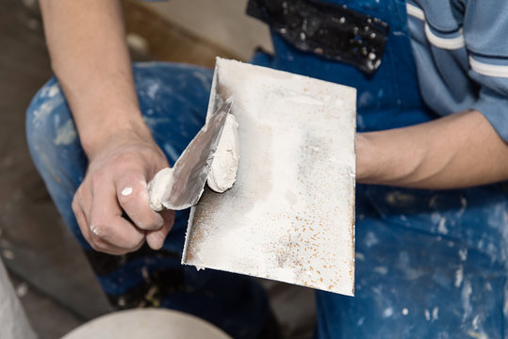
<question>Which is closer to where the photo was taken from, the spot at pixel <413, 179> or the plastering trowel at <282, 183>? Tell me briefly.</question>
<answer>Going with the plastering trowel at <282, 183>.</answer>
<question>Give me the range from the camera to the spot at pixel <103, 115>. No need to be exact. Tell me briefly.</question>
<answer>Depth: 114 cm.</answer>
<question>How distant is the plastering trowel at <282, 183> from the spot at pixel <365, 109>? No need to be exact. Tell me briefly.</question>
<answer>approx 32 cm</answer>
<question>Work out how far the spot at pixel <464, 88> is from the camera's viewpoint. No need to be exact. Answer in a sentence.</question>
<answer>I'd say 115 cm.</answer>
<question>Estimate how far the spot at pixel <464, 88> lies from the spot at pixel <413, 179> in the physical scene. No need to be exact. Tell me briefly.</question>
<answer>Around 16 cm.</answer>
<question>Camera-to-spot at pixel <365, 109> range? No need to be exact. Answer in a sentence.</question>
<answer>It's 122 cm away.</answer>
